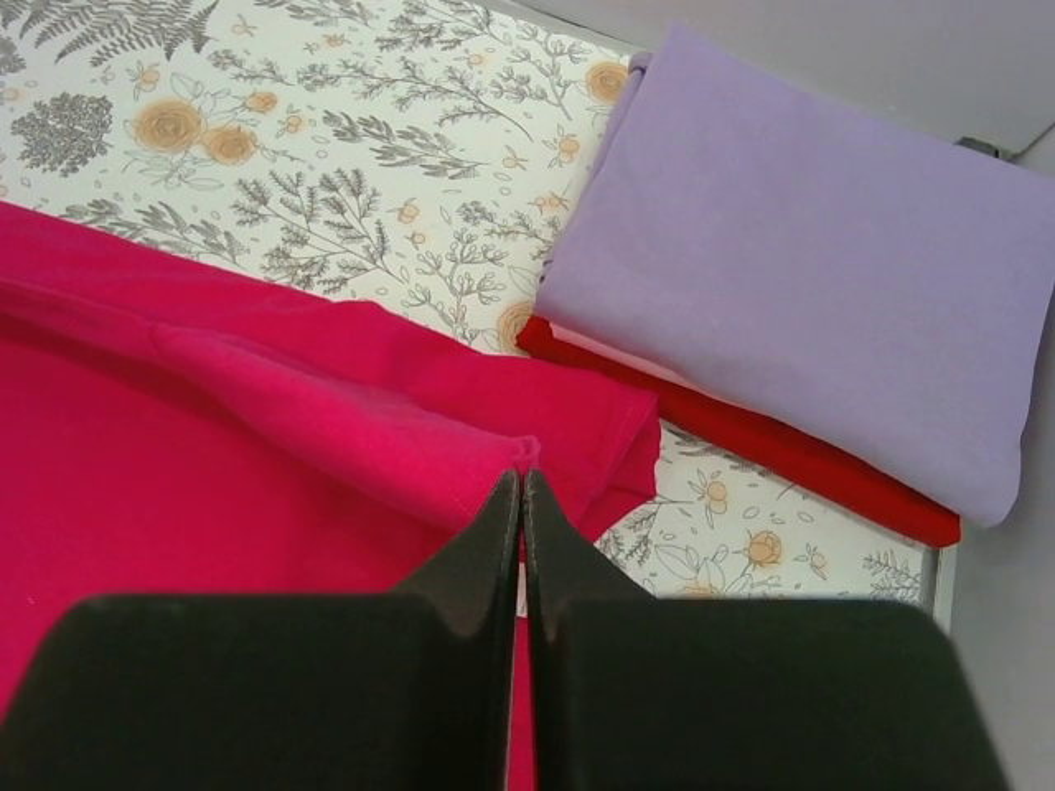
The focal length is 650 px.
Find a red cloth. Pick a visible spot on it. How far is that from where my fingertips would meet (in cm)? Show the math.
Where the fingertips would meet: pixel (522, 486), depth ~ 14.9 cm
Red cloth: pixel (833, 473), depth ~ 33.6 cm
Forward = object depth - fingertip depth = 33.6 - 14.9 = 18.7 cm
Right of the fingertips ~ 16.0 cm
Down from the fingertips ~ 1.8 cm
Distance = sqrt(forward**2 + right**2 + down**2) = sqrt(18.7**2 + 16.0**2 + 1.8**2) = 24.7 cm
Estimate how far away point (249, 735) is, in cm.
3.0
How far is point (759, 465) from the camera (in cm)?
35.9
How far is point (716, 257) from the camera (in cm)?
32.5
